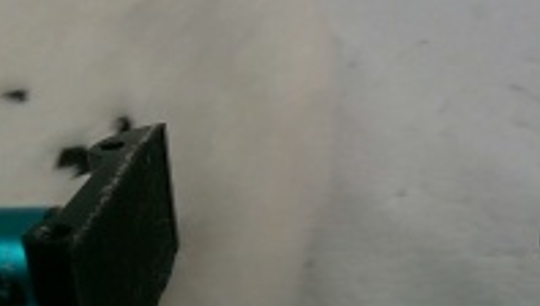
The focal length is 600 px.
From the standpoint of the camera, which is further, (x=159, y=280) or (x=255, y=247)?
(x=255, y=247)

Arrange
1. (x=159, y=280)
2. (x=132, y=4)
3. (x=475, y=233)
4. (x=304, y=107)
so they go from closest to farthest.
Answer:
(x=159, y=280)
(x=475, y=233)
(x=304, y=107)
(x=132, y=4)

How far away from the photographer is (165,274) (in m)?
0.104

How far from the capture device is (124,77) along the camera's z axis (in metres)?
0.171

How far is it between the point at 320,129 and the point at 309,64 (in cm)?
2.2

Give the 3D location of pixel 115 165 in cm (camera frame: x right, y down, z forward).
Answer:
(-2.3, 0.2, 9.3)

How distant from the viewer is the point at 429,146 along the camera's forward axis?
145mm

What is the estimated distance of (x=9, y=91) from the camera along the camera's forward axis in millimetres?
175

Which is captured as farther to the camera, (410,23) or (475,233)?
(410,23)

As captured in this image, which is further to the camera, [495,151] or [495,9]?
[495,9]

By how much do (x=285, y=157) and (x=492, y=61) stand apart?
0.061 meters

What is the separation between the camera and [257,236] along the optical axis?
0.139m

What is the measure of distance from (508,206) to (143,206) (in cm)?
8.4

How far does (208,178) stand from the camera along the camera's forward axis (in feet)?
0.490

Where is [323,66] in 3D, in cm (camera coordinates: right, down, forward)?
(1.5, -2.3, 16.3)

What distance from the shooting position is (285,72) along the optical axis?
16.4cm

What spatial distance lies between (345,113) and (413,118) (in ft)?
0.057

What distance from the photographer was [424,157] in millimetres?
143

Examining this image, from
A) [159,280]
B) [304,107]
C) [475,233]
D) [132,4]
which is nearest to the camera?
[159,280]

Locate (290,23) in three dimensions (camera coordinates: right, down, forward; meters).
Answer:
(0.006, -0.037, 0.174)

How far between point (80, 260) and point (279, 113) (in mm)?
91

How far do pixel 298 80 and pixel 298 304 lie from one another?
63 mm

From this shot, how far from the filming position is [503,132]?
0.472 ft
